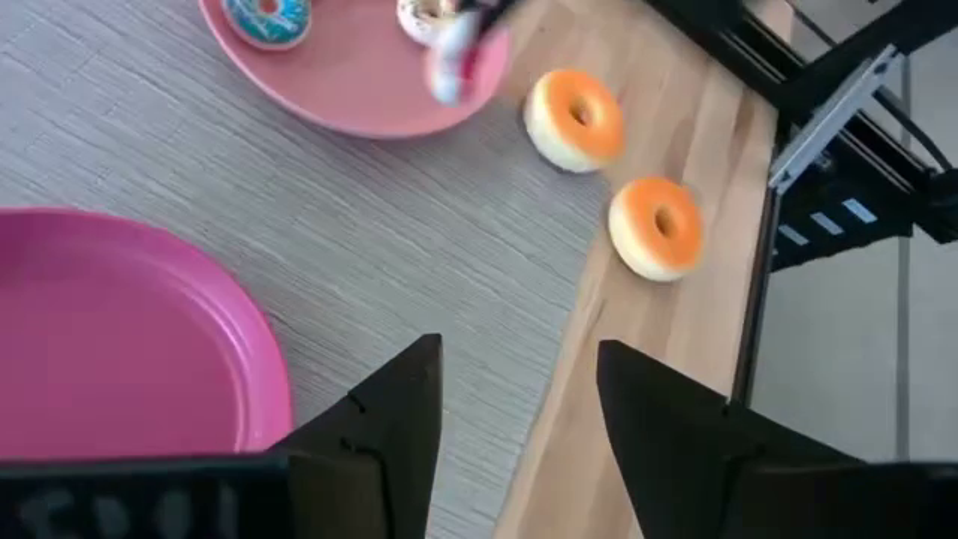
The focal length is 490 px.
Is the small orange donut at pixel (x=656, y=232) sitting left or right of the fingertips? Right.
Along the approach axis only, how far from the fingertips to the small orange donut at pixel (x=656, y=232)? Roughly 272 millimeters.
